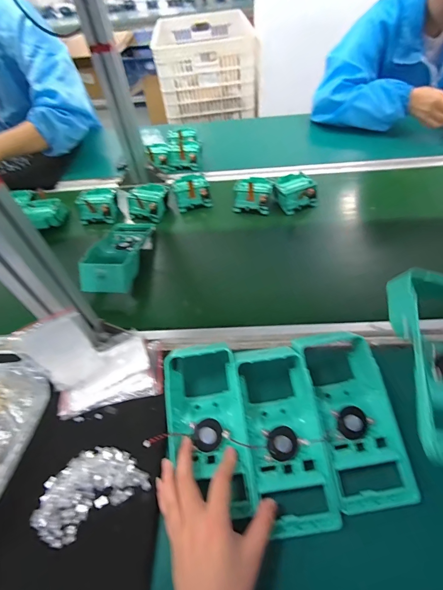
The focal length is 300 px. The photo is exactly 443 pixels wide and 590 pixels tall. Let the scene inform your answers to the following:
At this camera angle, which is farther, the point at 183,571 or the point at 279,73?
the point at 279,73

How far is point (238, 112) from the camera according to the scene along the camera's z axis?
4.801 feet

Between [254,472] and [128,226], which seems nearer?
[254,472]

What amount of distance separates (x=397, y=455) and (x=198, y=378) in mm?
235

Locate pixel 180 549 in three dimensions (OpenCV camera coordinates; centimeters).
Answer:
(-3.6, 22.4, 26.2)

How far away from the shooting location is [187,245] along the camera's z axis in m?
0.595

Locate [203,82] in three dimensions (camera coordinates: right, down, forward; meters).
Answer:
(-0.080, -0.970, 1.358)

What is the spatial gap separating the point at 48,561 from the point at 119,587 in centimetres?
7.4

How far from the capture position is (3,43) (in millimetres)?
693

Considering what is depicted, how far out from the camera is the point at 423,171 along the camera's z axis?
67.6cm

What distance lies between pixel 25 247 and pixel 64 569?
12.26 inches

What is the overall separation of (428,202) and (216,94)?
1.127 meters

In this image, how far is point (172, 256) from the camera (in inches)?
22.85

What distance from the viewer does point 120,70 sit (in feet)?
1.790

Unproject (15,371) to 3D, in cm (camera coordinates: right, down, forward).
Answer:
(-26.7, 10.0, 38.5)

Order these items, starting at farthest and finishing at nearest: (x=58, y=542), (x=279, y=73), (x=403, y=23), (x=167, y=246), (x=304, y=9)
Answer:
(x=279, y=73)
(x=304, y=9)
(x=403, y=23)
(x=167, y=246)
(x=58, y=542)

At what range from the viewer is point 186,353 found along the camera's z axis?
0.362 m

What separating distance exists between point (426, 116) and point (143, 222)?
0.697m

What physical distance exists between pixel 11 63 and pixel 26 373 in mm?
779

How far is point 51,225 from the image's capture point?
0.621 metres

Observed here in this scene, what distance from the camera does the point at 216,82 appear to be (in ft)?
4.444

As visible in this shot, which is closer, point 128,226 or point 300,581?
point 300,581

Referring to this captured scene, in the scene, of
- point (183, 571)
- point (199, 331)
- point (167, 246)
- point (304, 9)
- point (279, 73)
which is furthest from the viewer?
point (279, 73)
